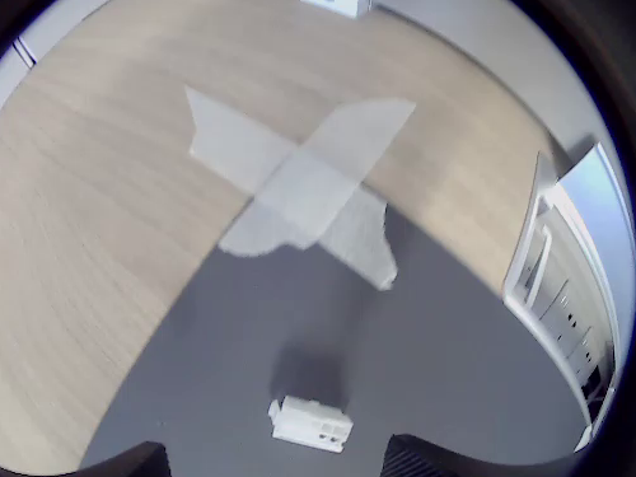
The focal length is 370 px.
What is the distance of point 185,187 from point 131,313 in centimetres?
5.8

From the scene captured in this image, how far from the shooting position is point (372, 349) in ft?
0.439

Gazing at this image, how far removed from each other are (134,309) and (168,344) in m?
0.021

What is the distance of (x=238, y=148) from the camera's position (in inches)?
5.90

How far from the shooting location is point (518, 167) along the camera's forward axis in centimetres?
16.4

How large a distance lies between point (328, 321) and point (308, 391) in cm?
2.8

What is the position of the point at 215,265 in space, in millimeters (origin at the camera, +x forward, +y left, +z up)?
(137, 39, -10)

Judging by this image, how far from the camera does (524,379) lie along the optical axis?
5.32 inches

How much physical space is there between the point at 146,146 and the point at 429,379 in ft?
0.538

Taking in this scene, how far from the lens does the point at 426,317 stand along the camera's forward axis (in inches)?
5.46

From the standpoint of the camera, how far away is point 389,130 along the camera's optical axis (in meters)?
0.158

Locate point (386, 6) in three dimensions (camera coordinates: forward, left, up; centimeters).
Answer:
(16.6, -5.1, 15.6)

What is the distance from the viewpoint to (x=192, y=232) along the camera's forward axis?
0.140 meters

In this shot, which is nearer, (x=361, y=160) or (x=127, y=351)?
(x=127, y=351)

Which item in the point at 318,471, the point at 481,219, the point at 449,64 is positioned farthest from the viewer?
the point at 449,64

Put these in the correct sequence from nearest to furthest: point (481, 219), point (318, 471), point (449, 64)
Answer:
point (318, 471)
point (481, 219)
point (449, 64)

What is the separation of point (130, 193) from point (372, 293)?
113 mm

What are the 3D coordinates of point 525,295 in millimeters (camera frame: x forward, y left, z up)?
(146, -108, -25)

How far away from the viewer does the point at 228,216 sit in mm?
142

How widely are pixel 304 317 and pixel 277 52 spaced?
0.450ft

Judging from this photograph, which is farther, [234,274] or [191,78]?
[191,78]

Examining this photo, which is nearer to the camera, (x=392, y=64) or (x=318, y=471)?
(x=318, y=471)

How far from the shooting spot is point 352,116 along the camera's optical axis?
0.158m
